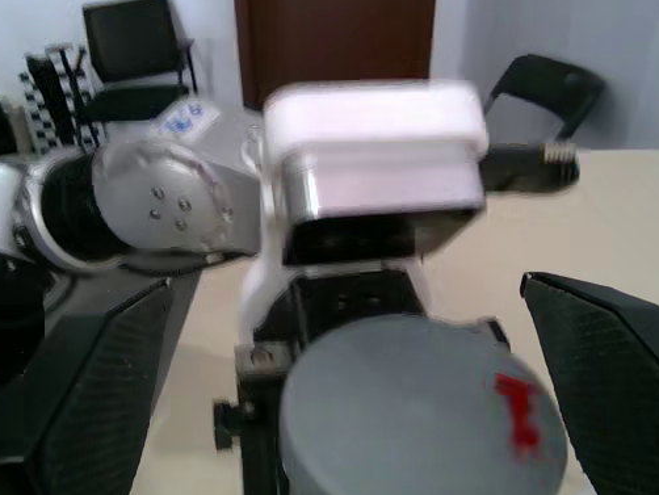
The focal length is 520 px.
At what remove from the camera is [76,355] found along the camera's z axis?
0.07 m

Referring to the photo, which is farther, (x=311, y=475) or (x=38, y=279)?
(x=38, y=279)

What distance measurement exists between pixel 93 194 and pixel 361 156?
170mm

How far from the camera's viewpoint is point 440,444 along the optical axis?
79 millimetres

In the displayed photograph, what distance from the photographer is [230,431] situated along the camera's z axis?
5.07 inches

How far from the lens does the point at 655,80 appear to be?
988 millimetres

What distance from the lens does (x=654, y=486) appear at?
6.7 centimetres

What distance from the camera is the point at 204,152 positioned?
20.3 cm

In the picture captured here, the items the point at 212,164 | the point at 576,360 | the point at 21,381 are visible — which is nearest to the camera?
the point at 21,381

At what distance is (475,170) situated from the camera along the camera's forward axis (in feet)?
0.33

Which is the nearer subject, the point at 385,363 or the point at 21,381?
the point at 21,381

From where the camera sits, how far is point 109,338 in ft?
0.23

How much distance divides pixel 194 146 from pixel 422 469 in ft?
0.53

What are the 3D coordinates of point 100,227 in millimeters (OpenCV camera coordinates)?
(-105, -9, 233)

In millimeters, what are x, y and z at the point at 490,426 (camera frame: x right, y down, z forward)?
(25, 28, 82)

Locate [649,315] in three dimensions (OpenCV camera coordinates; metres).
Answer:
(0.046, 0.010, 0.075)

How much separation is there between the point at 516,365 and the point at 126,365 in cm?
6.6

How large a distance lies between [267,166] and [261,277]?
0.178 feet

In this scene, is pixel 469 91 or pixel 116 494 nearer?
pixel 116 494

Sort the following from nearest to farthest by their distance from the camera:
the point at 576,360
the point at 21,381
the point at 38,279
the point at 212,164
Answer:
1. the point at 21,381
2. the point at 576,360
3. the point at 212,164
4. the point at 38,279

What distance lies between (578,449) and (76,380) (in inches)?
2.94

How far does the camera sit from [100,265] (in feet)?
0.88
